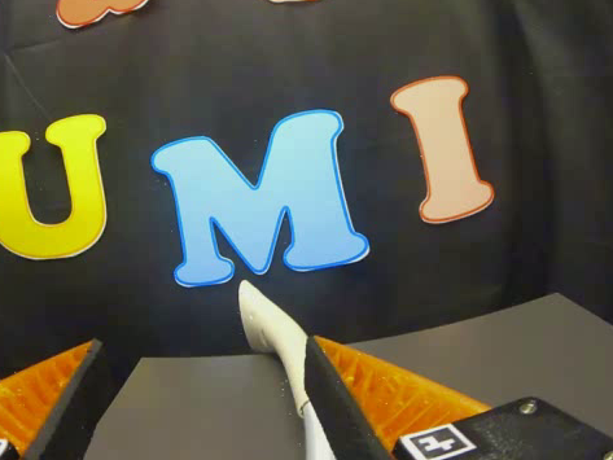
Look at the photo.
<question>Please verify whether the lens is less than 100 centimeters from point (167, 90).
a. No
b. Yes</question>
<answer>b</answer>
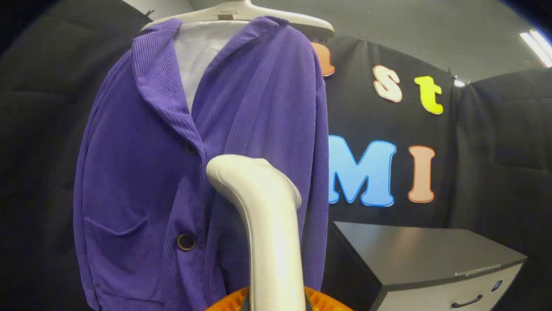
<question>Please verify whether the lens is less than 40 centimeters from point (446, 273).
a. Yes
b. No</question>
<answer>a</answer>
